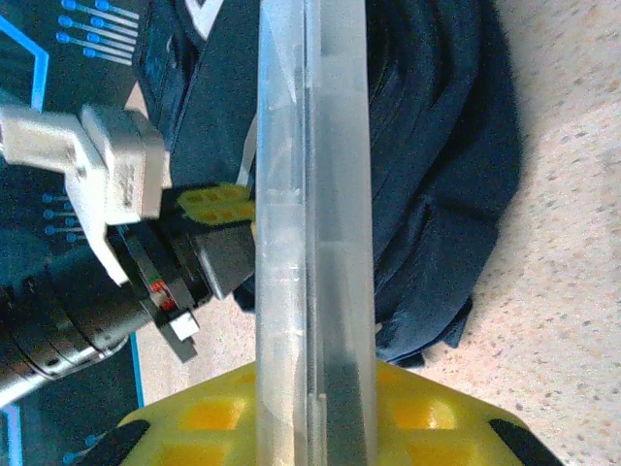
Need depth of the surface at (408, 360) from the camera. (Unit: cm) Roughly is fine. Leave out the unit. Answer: 24
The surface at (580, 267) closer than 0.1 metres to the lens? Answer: No
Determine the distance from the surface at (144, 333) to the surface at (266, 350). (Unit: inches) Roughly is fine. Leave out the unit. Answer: 31
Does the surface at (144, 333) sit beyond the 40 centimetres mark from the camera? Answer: Yes
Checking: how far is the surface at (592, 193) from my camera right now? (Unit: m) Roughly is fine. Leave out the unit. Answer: 0.17
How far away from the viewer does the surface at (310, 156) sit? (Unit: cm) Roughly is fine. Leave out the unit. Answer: 6
